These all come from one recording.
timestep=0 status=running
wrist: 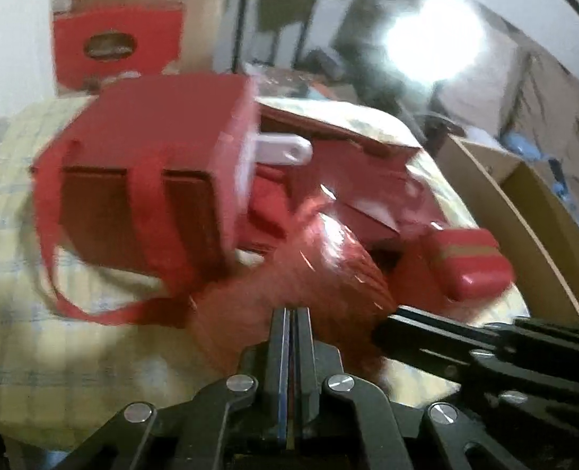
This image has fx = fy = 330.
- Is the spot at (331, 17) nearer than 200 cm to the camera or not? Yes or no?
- Yes.
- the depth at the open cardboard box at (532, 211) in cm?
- About 51.4 cm.
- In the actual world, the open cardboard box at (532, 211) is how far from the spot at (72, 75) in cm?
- About 100.3 cm.
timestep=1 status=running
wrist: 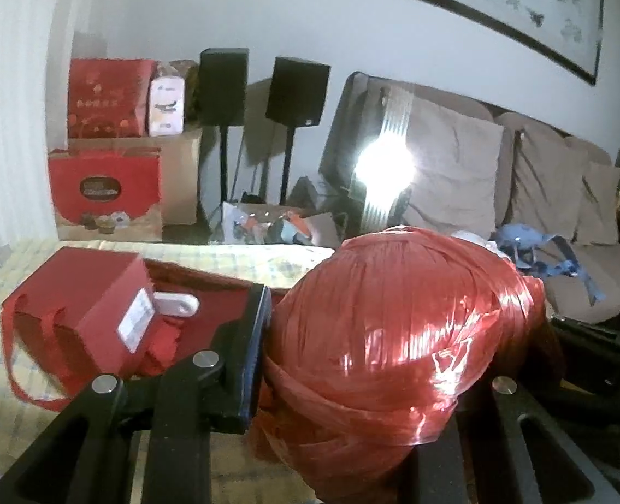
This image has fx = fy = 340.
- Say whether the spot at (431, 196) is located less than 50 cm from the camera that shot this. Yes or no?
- No.
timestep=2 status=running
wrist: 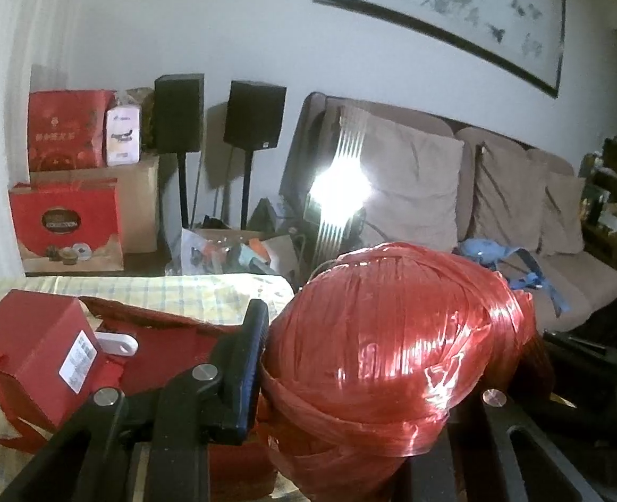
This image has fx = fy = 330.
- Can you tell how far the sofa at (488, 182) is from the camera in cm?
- About 124.6 cm.
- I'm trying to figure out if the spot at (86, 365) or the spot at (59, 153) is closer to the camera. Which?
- The spot at (86, 365).
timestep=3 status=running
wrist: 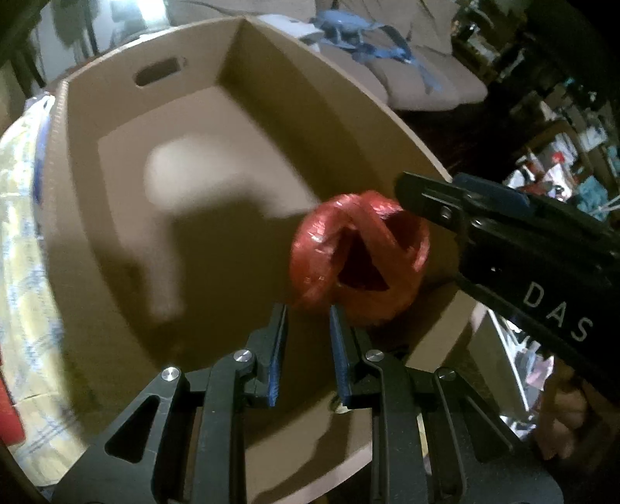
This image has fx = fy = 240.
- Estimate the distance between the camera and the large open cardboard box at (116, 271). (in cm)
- About 15.6 cm.
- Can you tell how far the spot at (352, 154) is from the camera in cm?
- About 17.5 cm.
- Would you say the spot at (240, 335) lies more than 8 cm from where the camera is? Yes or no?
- Yes.
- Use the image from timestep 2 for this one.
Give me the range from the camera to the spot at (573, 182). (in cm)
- About 143.3 cm.
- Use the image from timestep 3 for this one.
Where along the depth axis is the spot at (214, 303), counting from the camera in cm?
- About 16.9 cm.
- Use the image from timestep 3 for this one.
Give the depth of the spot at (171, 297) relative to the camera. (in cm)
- About 16.3 cm.
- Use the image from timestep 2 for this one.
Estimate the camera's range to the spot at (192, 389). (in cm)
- About 7.7 cm.
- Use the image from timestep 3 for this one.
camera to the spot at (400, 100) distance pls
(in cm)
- About 63.8 cm.
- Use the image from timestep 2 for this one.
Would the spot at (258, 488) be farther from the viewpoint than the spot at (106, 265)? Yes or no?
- No.
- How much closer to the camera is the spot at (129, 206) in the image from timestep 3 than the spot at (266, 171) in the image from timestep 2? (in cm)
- 108.0 cm.
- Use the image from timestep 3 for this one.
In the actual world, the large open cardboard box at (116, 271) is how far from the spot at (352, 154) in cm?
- About 22.0 cm.
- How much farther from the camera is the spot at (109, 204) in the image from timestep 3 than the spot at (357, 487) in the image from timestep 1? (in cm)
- 9.3 cm.
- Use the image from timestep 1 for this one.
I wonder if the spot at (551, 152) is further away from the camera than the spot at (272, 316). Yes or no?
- Yes.
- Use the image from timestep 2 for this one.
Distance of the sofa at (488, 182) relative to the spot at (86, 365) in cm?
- About 146.1 cm.
